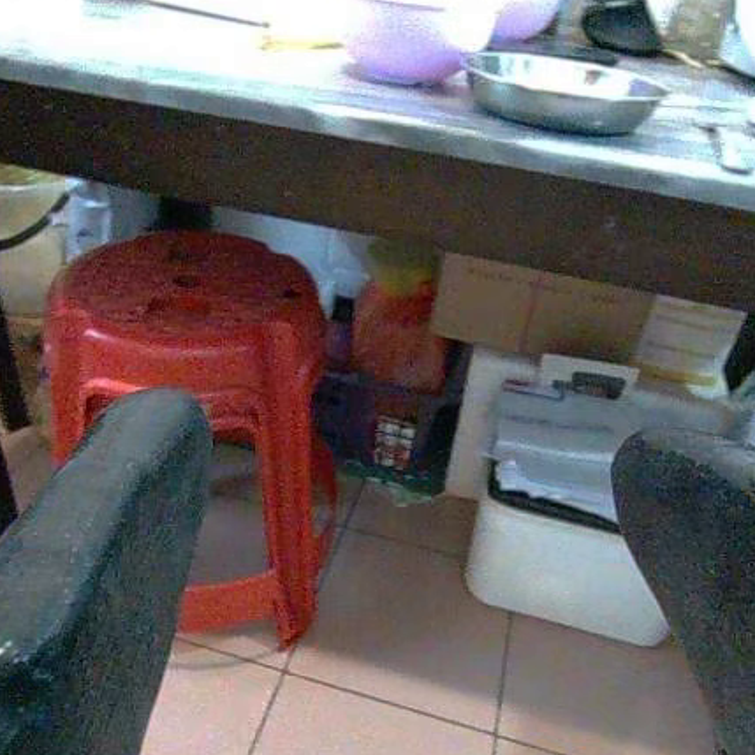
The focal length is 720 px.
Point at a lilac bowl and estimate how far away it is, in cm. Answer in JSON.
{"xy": [407, 34], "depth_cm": 53.6}
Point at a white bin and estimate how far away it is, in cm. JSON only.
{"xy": [537, 565], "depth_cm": 97.8}
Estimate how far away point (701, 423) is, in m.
1.021
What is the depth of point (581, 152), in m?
0.463
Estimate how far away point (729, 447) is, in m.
0.088
